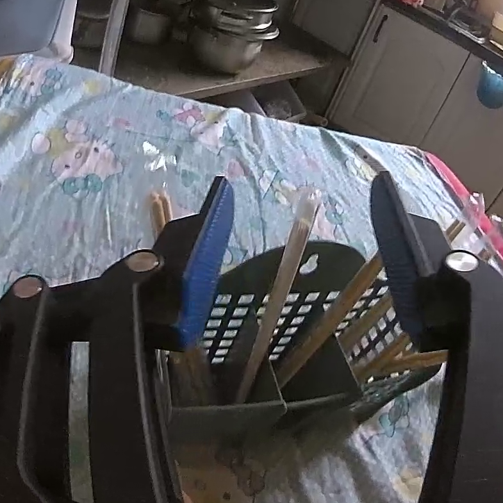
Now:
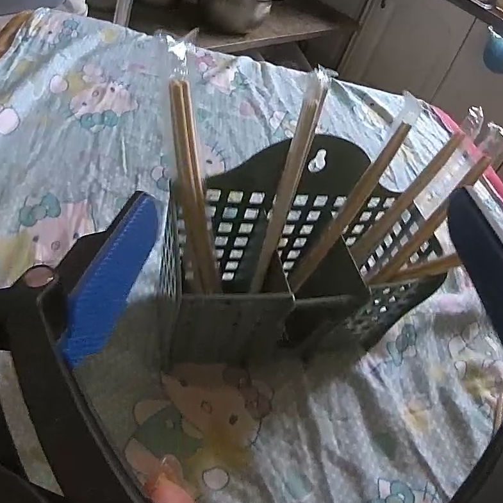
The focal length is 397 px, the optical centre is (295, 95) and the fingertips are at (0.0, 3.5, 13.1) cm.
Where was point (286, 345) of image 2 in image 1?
[278, 427]
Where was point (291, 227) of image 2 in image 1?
[282, 319]
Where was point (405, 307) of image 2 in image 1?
[399, 391]
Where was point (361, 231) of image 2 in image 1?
[353, 318]
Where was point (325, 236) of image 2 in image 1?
[316, 328]
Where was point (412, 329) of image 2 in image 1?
[406, 400]
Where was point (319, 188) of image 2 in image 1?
[311, 286]
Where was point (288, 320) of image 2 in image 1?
[280, 419]
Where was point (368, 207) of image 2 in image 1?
[361, 297]
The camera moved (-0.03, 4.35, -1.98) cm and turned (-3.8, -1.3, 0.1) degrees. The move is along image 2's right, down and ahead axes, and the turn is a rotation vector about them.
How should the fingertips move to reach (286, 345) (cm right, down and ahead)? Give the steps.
In image 1: (278, 427)
Lens distortion: too large to triangulate
Estimated depth: about 24.2 cm
Right of the camera: about -0.7 cm
Down from the camera: about 17.9 cm
From the fingertips = (right, down, depth) - fingertips = (-0.7, 17.9, 24.2) - (0.0, 3.5, 13.1) = (-0.7, 14.4, 11.1) cm
Would closing now pinch that exact spot? no
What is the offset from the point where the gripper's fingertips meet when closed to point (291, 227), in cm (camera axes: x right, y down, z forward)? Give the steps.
In image 1: (282, 319)
Lens distortion: too large to triangulate
Estimated depth: about 26.8 cm
Right of the camera: about -0.3 cm
Down from the camera: about 9.3 cm
From the fingertips = (right, down, depth) - fingertips = (-0.3, 9.3, 26.8) - (0.0, 3.5, 13.1) = (-0.3, 5.8, 13.7) cm
Would closing now pinch that exact spot? no
